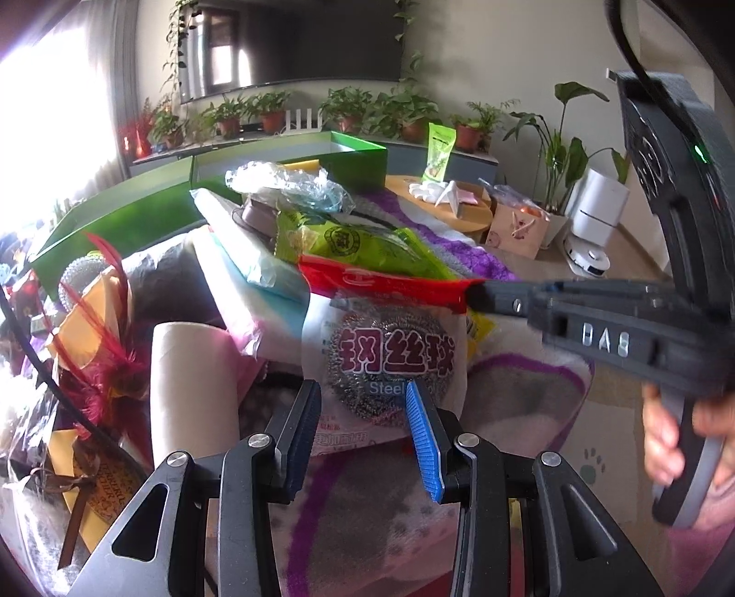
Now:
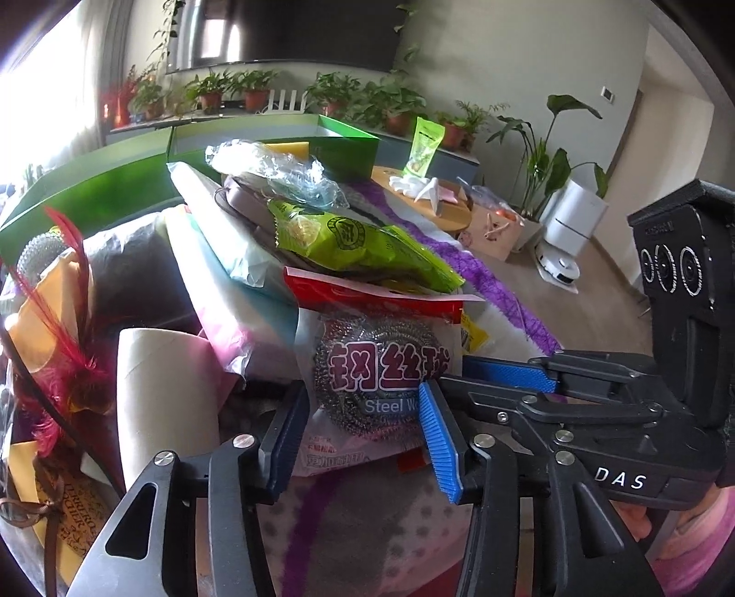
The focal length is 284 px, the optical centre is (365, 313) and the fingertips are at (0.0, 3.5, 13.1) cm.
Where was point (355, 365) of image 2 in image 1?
[362, 349]
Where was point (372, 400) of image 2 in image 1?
[376, 382]
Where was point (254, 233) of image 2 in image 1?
[267, 244]
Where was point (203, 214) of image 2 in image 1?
[223, 232]
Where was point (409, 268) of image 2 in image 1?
[399, 270]
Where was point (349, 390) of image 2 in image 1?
[356, 372]
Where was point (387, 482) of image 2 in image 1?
[391, 460]
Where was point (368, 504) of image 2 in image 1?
[372, 481]
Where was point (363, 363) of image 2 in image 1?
[369, 348]
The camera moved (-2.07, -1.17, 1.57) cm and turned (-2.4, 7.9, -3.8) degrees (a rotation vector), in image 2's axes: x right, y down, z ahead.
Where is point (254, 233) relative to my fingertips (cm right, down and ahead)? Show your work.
In image 1: (267, 244)
Lens distortion: small
With the camera's turn undone = (267, 244) rotated by (2.4, -7.9, 3.8) degrees = (225, 219)
Parallax in x = 225 − 254 = -29 px
Pixels from centre = 225 − 365 = -140 px
Depth = (focal length × move right − pixels from centre × move ahead) / parallax = (284 × (-2.07) − (-140) × 1.57) / (-29) = (-587.88 − (-219.8)) / (-29) = -368.08 / (-29) = 12.7 cm
Right of the camera ≈ -5.4 cm
Down from the camera ≈ -3.9 cm
Offset = (right, down, depth) − fingertips = (-5.4, -3.9, 12.7) − (0.0, 3.5, 13.1) = (-5.4, -7.4, -0.4) cm
Between the fingers? no
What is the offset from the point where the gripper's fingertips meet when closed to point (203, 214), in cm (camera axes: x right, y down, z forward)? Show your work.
In image 1: (223, 232)
Lens distortion: too large to triangulate
Estimated depth ≈ 13.1 cm
Right of the camera ≈ -8.9 cm
Down from the camera ≈ -5.5 cm
Offset = (right, down, depth) − fingertips = (-8.9, -5.5, 13.1) − (0.0, 3.5, 13.1) = (-8.9, -9.0, 0.0) cm
Between the fingers? no
